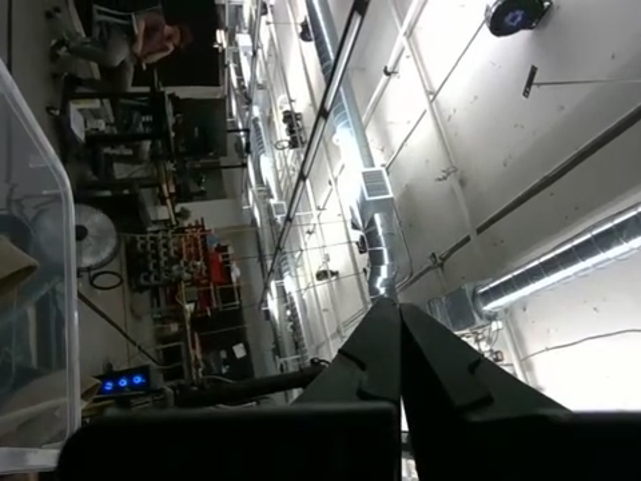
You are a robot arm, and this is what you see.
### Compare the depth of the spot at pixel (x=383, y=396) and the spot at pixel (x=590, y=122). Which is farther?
spot at pixel (x=590, y=122)

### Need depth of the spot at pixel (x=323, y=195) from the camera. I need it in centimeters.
511

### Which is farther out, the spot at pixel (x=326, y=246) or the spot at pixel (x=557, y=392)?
spot at pixel (x=326, y=246)

